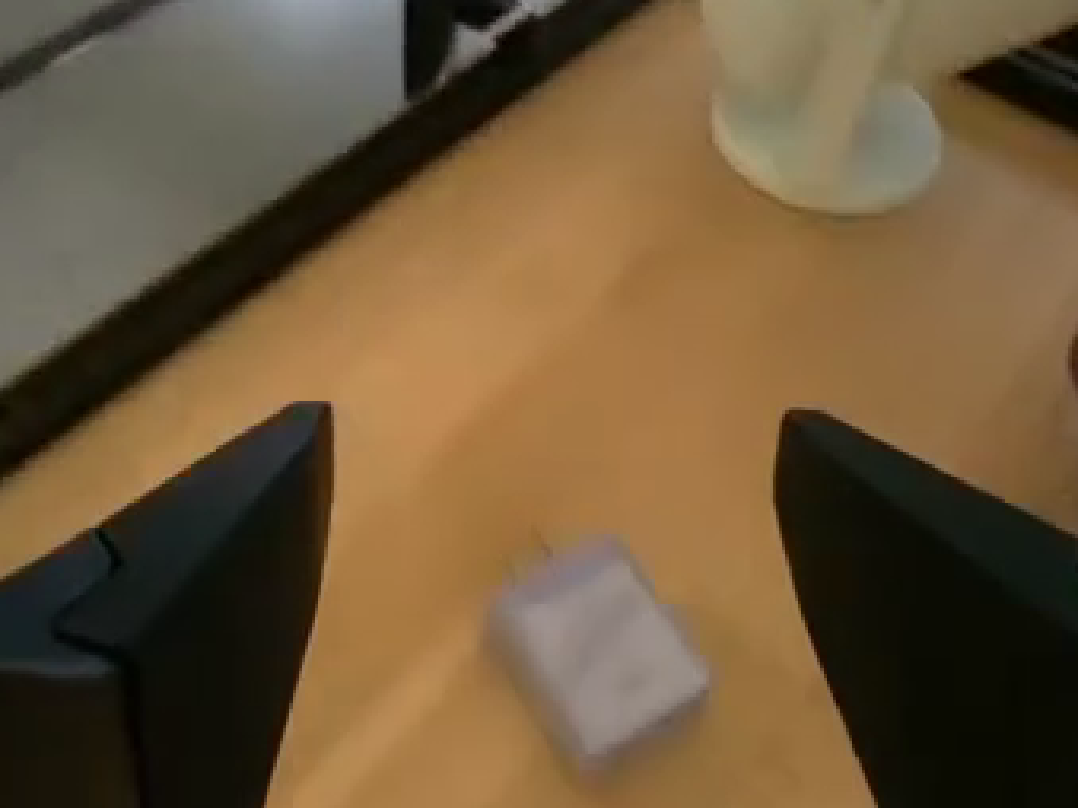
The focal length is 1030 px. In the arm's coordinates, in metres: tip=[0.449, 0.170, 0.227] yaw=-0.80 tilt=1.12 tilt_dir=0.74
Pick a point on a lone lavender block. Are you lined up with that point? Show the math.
Lone lavender block: pixel (602, 647)
Going straight down, the gripper lands: below the image
Error right in the image ≈ 0.044 m
Error up in the image ≈ 0.065 m
Image right, in the arm's axes = (cos(yaw), sin(yaw)) = (cos(-0.80), sin(-0.80)) = (0.697, -0.717)
Image up, in the arm's axes = (-sin(yaw), cos(yaw)) = (0.717, 0.697)
Move = error right × image right + error up × image up = 0.044 × (0.697, -0.717) + 0.065 × (0.717, 0.697) = (0.077, 0.014) m
Goal = tip + move = (0.449, 0.170) + (0.077, 0.014) = (0.526, 0.184) m
Distance to move = √(0.077² + 0.014²) = 0.078 m
Lined up (within 0.02 m)? 0.078 ≥ 0.02, so no
